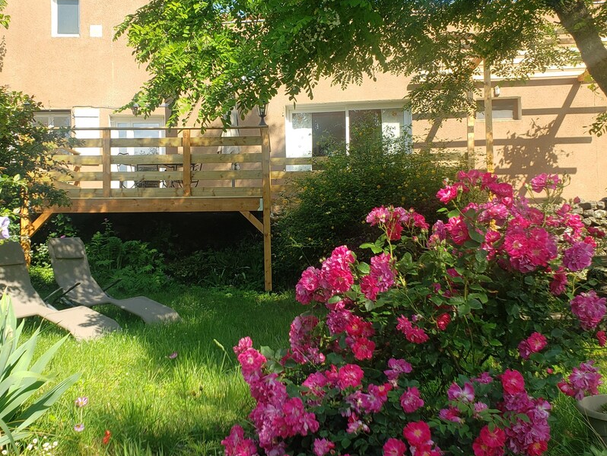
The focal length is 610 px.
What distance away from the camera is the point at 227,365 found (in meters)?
4.71

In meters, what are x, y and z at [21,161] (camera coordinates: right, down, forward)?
(-3.33, -0.78, 6.93)

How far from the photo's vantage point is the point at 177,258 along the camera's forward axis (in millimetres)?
11446

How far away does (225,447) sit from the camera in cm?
282

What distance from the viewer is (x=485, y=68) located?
9.44 m

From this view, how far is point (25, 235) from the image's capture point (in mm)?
7599

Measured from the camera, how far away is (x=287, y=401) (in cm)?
253

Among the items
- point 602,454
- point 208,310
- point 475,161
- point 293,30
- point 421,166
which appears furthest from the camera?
point 475,161

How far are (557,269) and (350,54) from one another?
12.9 ft

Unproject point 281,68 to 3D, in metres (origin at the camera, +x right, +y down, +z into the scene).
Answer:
(-0.20, -1.38, 5.25)

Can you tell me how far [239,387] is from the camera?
408 centimetres

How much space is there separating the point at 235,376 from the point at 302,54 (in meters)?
2.66

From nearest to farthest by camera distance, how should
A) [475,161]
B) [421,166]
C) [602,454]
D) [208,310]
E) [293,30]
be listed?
1. [602,454]
2. [293,30]
3. [208,310]
4. [421,166]
5. [475,161]

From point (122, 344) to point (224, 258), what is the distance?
18.6ft

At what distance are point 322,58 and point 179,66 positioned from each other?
1362mm

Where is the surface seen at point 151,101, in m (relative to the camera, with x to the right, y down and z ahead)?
(-1.50, -1.25, 5.90)

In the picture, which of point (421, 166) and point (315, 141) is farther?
point (315, 141)

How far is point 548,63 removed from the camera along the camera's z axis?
11222 mm

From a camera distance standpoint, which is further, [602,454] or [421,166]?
[421,166]

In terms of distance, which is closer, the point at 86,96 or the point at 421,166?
the point at 421,166

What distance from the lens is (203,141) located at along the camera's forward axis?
10568 mm

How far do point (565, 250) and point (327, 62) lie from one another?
334 cm

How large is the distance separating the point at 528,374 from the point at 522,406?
0.29 metres
